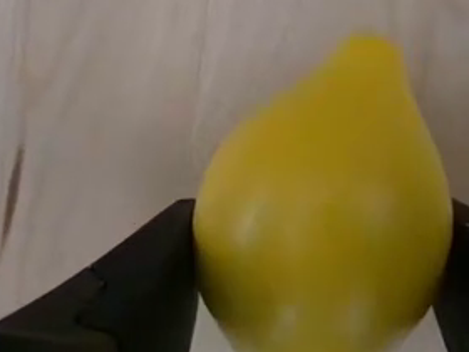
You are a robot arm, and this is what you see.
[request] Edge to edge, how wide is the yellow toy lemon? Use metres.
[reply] 0.041 m.
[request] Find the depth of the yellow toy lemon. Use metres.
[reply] 0.075 m.
